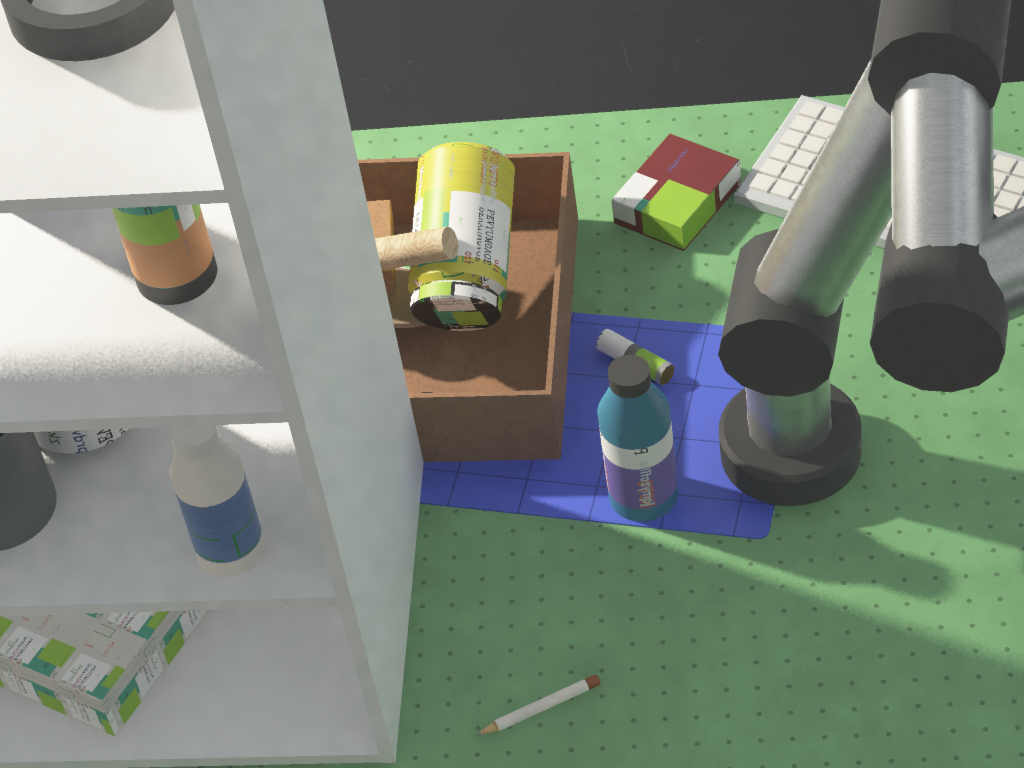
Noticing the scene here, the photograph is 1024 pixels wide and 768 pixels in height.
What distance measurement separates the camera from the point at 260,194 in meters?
1.42

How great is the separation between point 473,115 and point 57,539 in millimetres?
1755

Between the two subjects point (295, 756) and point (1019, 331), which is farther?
point (1019, 331)

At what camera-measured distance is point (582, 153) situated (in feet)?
7.16

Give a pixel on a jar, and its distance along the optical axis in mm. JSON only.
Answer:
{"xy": [480, 227], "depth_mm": 1971}

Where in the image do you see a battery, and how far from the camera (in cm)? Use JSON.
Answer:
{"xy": [626, 346], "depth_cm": 200.3}

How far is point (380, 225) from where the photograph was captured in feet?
6.64

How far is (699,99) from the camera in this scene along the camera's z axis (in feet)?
11.01

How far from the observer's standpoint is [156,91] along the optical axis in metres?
1.44

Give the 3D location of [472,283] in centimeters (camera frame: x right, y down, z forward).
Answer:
(-3.0, -7.7, 195.7)

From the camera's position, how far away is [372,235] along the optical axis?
1.78 meters

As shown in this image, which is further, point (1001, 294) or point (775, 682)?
point (775, 682)

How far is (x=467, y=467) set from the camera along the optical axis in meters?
1.96

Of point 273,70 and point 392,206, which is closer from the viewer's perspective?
point 273,70

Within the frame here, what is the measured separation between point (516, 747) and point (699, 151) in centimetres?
57.8

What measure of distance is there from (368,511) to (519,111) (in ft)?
5.64

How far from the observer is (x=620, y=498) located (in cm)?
189.7

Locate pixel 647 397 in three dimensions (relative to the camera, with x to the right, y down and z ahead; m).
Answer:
(0.096, 0.010, 1.830)

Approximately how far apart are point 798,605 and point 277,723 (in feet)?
1.25
